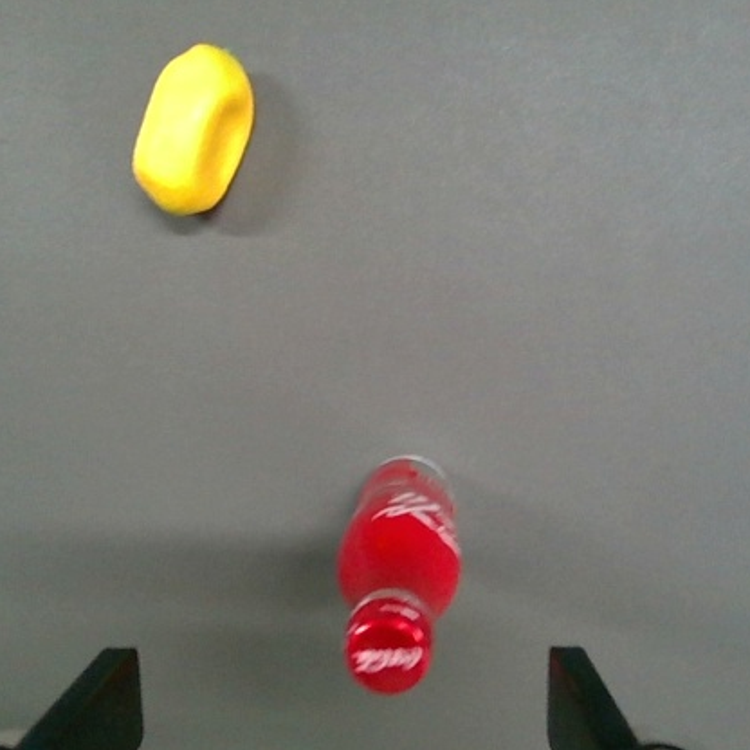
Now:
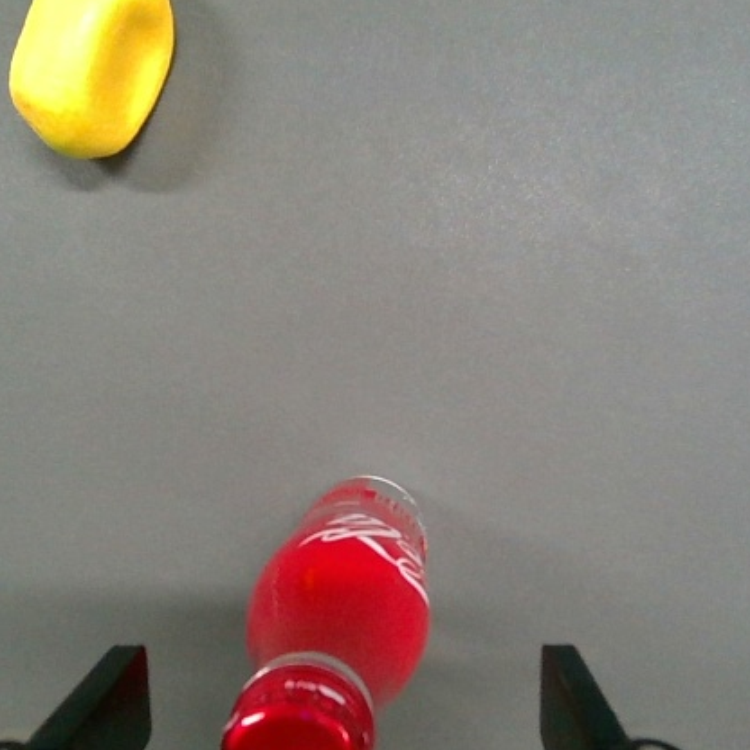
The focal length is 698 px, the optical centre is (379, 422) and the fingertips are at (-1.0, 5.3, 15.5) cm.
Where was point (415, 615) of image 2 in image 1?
[452, 566]
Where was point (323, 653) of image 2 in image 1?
[400, 590]
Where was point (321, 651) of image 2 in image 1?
[399, 589]
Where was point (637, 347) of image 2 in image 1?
[621, 356]
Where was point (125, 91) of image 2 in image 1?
[218, 161]
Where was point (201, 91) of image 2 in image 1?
[273, 154]
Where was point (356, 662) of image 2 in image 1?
[418, 596]
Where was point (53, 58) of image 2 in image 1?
[169, 147]
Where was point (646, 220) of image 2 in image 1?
[628, 256]
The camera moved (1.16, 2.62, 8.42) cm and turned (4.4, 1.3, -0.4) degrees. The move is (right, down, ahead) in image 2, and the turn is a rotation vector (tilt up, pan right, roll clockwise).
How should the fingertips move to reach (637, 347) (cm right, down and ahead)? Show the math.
In image 1: (621, 356)
Lens distortion: small
Without the rotation = (621, 356) rotated by (-4.4, -1.3, 0.4) degrees = (603, 412)
Shift in y = 412 - 347 = 65 px
Pixels from centre = 412 - 422 = -10 px
Depth = (focal length * move down - pixels from centre * move ahead) / shift = (698 * 2.62 - (-10) * 8.42) / 65 = (1828.76 - (-84.2)) / 65 = 1912.96 / 65 = 29.4 cm
Right of the camera = (x - centre x) * depth / focal length = (637 - 379) * 29.4 / 698 = 10.9 cm
Down from the camera = (y - centre y) * depth / focal length = (347 - 422) * 29.4 / 698 = -3.2 cm
From the fingertips = (right, down, depth) - fingertips = (10.9, -3.2, 29.4) - (-1.0, 5.3, 15.5) = (11.9, -8.5, 13.9) cm
If I closed now, would that point be between the fingertips? no
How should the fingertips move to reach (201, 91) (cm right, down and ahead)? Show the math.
In image 1: (273, 154)
Lens distortion: small
Without the rotation = (273, 154) rotated by (-4.4, -1.3, 0.4) degrees = (261, 212)
Shift in y = 212 - 91 = 121 px
Pixels from centre = 212 - 422 = -210 px
Depth = (focal length * move down - pixels from centre * move ahead) / shift = (698 * 2.62 - (-210) * 8.42) / 121 = (1828.76 - (-1768.2)) / 121 = 3596.96 / 121 = 29.7 cm
Right of the camera: about -7.7 cm
Down from the camera: about -14.3 cm
From the fingertips = (right, down, depth) - fingertips = (-7.7, -14.3, 29.7) - (-1.0, 5.3, 15.5) = (-6.7, -19.6, 14.2) cm
If I closed now, would that point be between the fingertips? no
